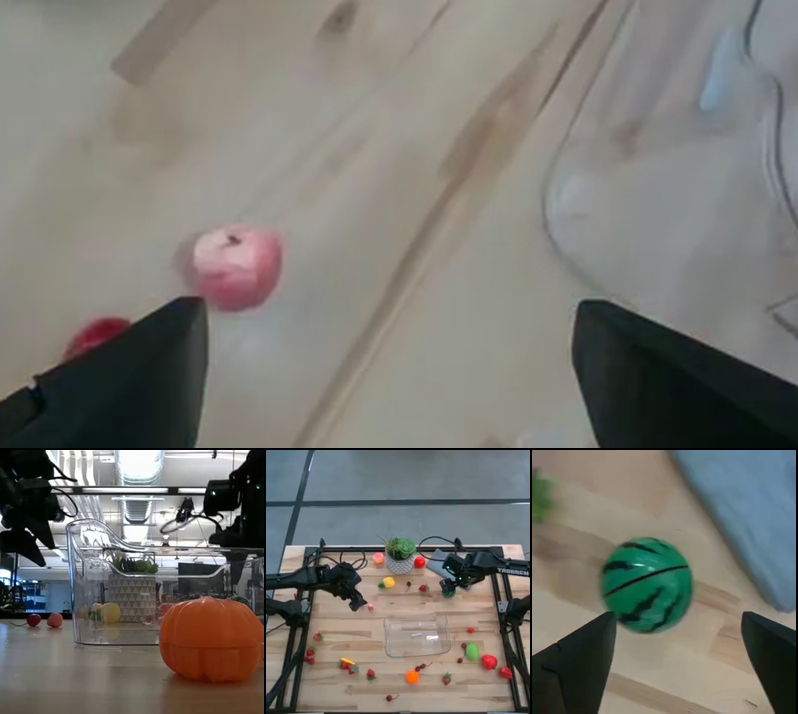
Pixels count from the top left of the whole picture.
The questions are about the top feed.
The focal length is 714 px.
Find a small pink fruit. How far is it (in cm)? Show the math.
Pixel: (241, 262)
Edges: (232, 224), (232, 310)
Size in the image = 310 - 224 = 86 px
Actual size ≈ 2.6 cm
Distance = focal length * actual size / size in the image = 714 * 2.6 / 86 = 21.6 cm
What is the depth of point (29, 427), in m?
0.07
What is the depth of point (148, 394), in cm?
8.0
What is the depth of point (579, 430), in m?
0.27
